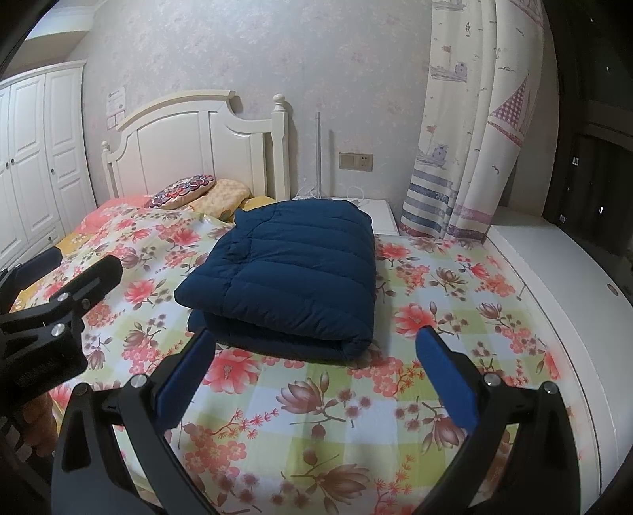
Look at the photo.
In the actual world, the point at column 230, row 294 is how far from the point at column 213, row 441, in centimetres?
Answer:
About 20.4 centimetres, straight-line.
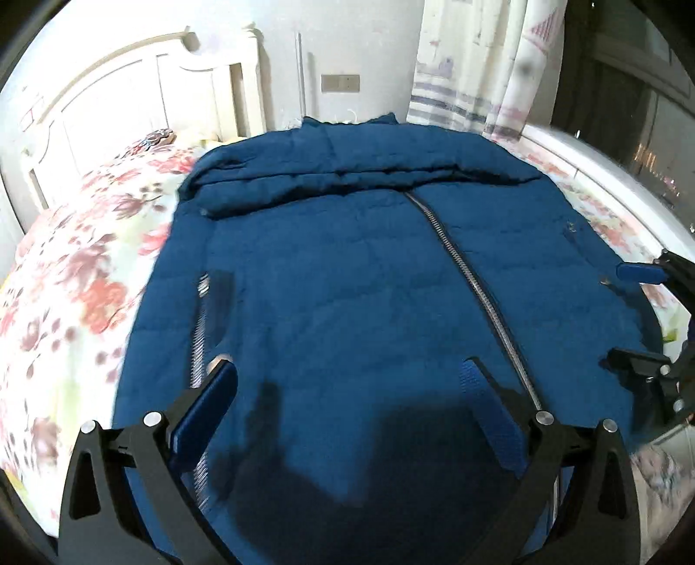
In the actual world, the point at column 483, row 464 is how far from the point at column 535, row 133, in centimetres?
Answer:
About 79.9 centimetres, straight-line.
